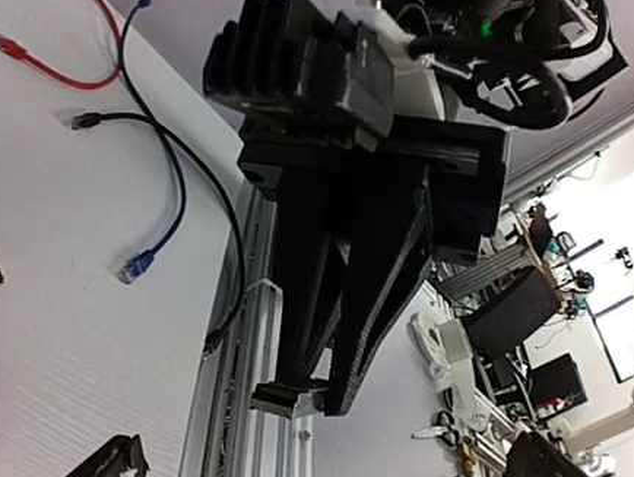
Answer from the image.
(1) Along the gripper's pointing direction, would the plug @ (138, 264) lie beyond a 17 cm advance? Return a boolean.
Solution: True
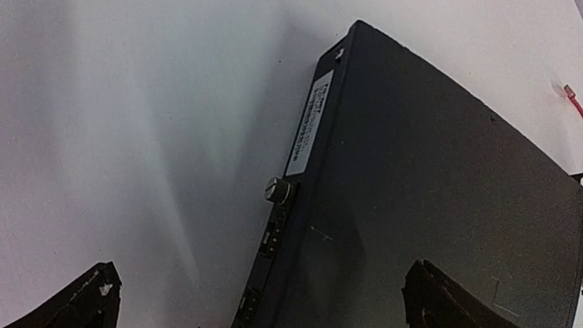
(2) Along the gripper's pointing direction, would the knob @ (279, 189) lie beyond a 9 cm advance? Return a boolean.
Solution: False
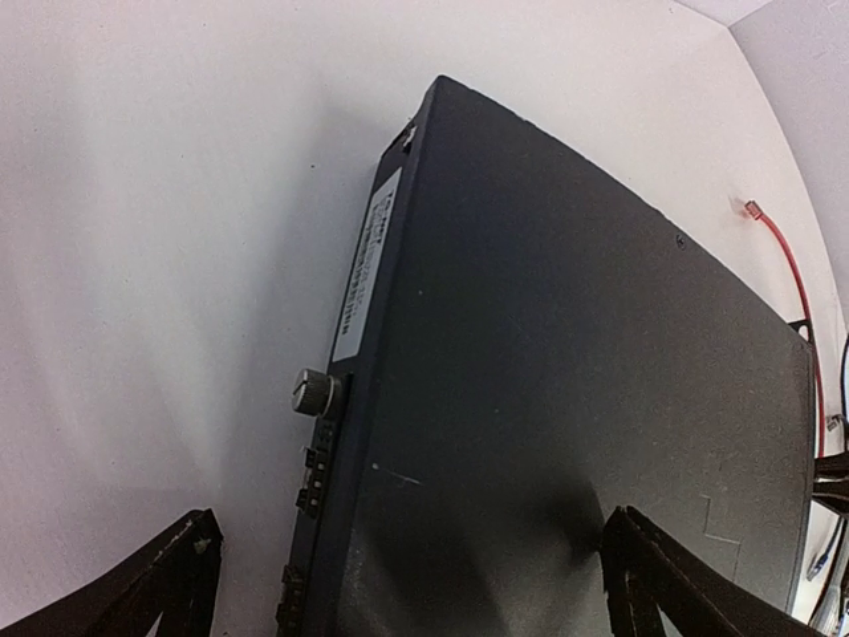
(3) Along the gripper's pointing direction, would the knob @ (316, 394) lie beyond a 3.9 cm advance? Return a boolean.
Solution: False
